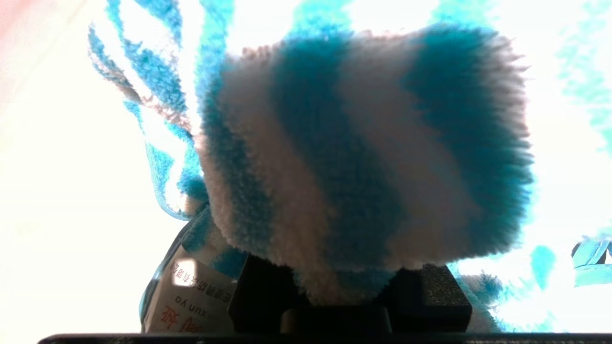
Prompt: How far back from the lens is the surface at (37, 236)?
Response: Roughly 5.3 in.

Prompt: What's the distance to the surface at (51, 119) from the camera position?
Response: I'd estimate 5.5 in.

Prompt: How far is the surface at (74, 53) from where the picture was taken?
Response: It's roughly 5.6 in from the lens.

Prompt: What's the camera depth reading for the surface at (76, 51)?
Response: That's 5.6 in.

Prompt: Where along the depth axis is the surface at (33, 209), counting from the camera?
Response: It's about 5.3 in away.

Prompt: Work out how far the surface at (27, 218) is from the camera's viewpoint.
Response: Close to 5.3 in.

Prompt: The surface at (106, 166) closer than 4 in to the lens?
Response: no

